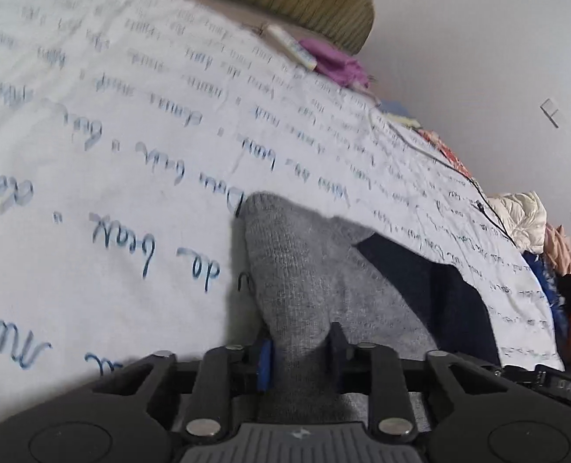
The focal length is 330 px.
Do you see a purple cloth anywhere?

yes

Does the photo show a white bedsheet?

yes

